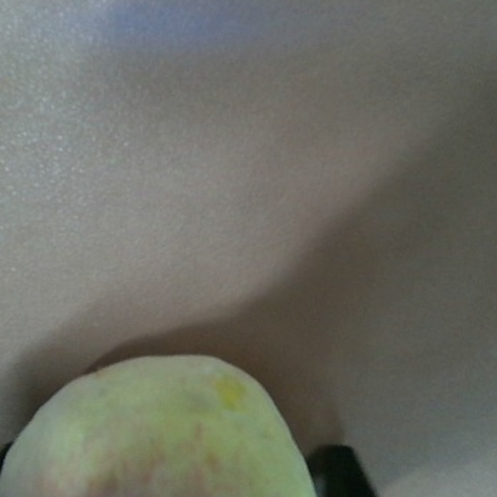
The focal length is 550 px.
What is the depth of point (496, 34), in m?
0.115
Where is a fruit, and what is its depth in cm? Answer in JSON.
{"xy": [154, 484], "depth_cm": 10.5}
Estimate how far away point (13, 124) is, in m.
0.126
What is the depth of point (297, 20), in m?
0.116
